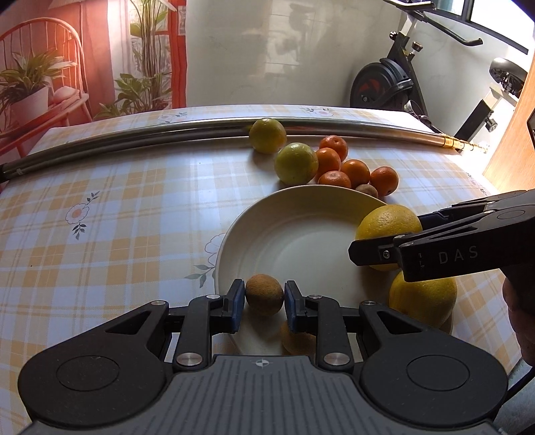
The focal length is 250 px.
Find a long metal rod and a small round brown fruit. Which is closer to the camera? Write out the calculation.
Long metal rod: pixel (236, 127), depth ≈ 32.5 cm
Small round brown fruit: pixel (264, 295), depth ≈ 14.0 cm
Depths: 14.0 < 32.5
Closer: small round brown fruit
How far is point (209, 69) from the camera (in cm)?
114.2
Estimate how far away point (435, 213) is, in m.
0.18
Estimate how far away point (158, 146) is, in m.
0.31
